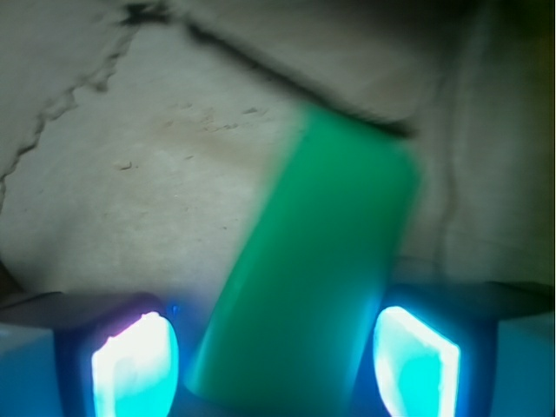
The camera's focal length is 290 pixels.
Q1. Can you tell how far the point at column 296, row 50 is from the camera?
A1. about 77 millimeters

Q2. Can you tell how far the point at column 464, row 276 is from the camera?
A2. about 76 millimeters

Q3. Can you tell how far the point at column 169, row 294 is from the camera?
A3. about 67 millimeters

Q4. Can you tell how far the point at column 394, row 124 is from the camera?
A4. about 77 millimeters

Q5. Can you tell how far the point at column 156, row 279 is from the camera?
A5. about 67 millimeters

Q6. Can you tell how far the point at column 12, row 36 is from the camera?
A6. about 74 millimeters

